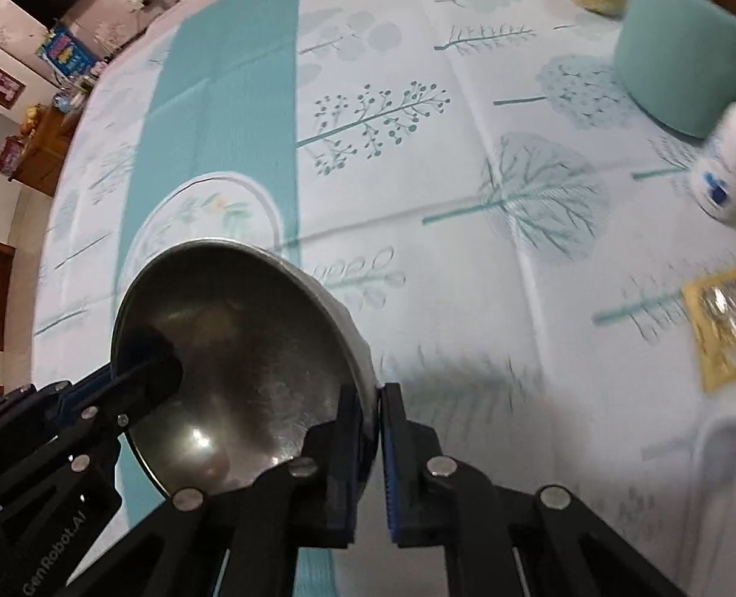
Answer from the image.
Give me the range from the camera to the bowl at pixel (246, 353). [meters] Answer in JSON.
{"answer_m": 0.144}
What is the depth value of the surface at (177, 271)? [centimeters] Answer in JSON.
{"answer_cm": 12.6}
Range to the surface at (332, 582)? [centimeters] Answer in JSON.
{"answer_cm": 19.8}
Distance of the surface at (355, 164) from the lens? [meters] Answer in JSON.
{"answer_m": 0.258}
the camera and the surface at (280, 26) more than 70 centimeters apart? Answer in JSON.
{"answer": false}
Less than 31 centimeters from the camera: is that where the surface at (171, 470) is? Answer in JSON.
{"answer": true}
